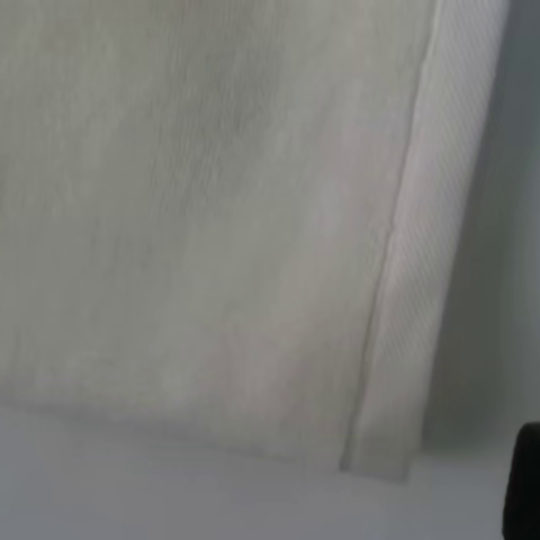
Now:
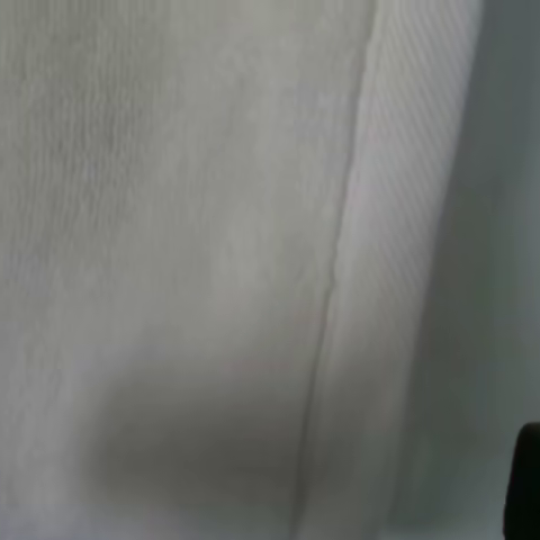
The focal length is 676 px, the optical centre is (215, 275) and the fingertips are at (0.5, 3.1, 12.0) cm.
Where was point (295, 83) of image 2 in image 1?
[371, 89]
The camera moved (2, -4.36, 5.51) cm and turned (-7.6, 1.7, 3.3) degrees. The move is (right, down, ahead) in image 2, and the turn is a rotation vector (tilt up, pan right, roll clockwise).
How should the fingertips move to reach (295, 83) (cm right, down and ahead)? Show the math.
In image 1: (371, 89)
Lens distortion: small
Without the rotation = (371, 89) rotated by (7.6, -1.7, -3.3) degrees = (343, -19)
Disparity in y = -19 - 83 = -102 px
Pixels from centre = -19 - 275 = -294 px
Depth = (focal length * move down - pixels from centre * move ahead) / disparity = (676 * (-4.36) - (-294) * 5.51) / (-102) = (-2947.36 - (-1619.94)) / (-102) = -1327.42 / (-102) = 13.0 cm
Right of the camera = (x - centre x) * depth / focal length = (295 - 215) * 13.0 / 676 = 1.5 cm
Down from the camera = (y - centre y) * depth / focal length = (83 - 275) * 13.0 / 676 = -3.7 cm
Offset = (right, down, depth) - fingertips = (1.5, -3.7, 13.0) - (0.5, 3.1, 12.0) = (1.0, -6.8, 1.0) cm
Between the fingers? no
